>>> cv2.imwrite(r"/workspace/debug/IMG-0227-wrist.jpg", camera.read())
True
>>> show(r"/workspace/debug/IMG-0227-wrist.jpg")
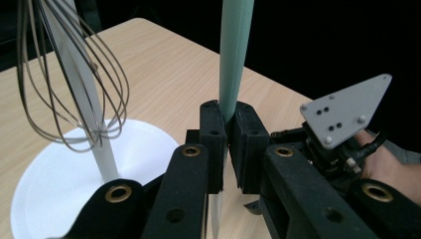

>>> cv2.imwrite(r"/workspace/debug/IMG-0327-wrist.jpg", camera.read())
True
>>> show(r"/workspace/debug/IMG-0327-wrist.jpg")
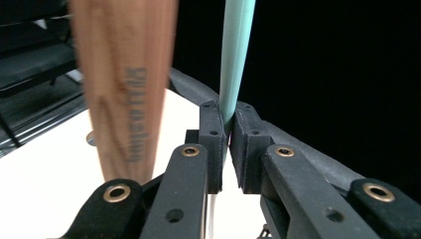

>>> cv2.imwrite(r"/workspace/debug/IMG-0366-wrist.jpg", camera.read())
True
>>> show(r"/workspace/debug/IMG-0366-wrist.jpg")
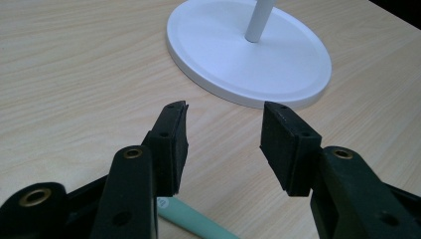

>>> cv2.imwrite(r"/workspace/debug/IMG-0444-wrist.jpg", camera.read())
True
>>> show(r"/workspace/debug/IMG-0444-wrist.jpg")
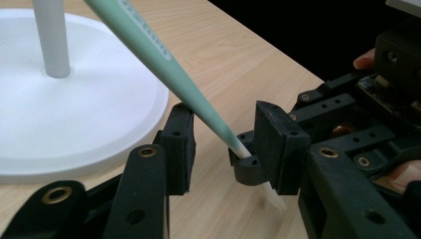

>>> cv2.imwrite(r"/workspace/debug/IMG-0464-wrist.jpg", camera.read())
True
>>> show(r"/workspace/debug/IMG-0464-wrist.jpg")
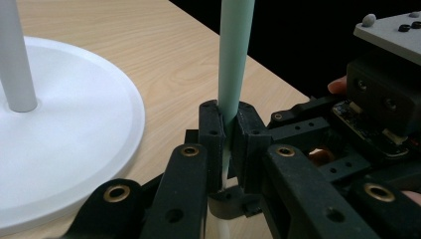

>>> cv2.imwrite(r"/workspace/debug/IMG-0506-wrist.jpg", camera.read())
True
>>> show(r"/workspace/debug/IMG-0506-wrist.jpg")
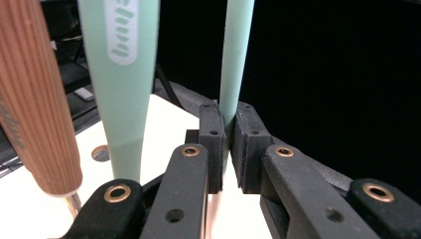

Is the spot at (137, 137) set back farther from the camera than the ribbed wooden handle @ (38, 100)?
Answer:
Yes.
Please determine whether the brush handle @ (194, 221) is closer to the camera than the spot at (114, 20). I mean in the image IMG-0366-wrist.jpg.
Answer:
Yes.
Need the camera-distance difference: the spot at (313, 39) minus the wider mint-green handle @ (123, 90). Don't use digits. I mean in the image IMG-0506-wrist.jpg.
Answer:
One hundred two centimetres.
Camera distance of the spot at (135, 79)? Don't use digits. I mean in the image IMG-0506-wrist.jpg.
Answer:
Seven centimetres.
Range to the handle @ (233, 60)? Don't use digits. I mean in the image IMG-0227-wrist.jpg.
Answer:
Eight centimetres.
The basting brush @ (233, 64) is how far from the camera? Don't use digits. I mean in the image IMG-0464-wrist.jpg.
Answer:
Eight centimetres.
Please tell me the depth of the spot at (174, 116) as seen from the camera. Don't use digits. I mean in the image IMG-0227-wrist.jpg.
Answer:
Thirty-nine centimetres.
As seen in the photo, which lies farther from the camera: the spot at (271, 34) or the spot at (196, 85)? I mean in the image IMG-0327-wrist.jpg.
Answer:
The spot at (196, 85).
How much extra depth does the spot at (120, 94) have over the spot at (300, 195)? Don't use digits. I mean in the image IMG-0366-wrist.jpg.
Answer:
Eleven centimetres.
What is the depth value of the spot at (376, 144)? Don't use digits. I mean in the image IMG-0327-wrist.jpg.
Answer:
One hundred twenty-four centimetres.
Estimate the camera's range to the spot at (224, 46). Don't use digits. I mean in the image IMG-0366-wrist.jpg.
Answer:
Twenty-five centimetres.
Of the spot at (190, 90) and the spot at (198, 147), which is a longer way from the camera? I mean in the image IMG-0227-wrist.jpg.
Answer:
The spot at (190, 90).
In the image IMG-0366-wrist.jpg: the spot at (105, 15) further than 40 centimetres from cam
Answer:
No.
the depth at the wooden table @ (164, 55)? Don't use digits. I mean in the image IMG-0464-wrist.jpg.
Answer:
Thirty-four centimetres.
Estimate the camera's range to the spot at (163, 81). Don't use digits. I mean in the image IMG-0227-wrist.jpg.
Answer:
Forty-four centimetres.
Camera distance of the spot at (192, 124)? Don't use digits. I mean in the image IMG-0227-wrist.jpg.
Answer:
Thirty-eight centimetres.
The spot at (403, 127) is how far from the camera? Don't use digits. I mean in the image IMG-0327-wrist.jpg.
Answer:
One hundred twelve centimetres.
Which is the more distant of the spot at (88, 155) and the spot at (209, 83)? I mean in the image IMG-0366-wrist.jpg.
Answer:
The spot at (209, 83).
